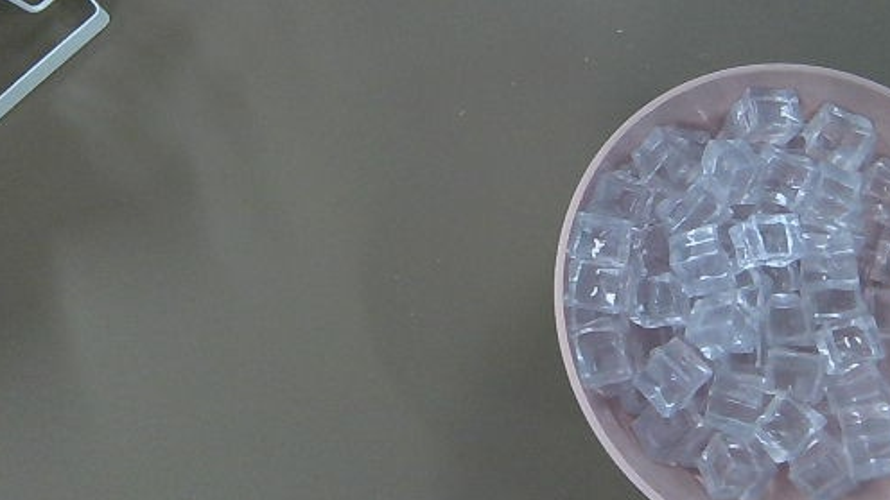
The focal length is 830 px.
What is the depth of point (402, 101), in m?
0.456
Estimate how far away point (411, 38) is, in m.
0.464
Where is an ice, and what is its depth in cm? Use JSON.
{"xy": [838, 133], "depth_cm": 37.0}
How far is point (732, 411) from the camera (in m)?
0.369
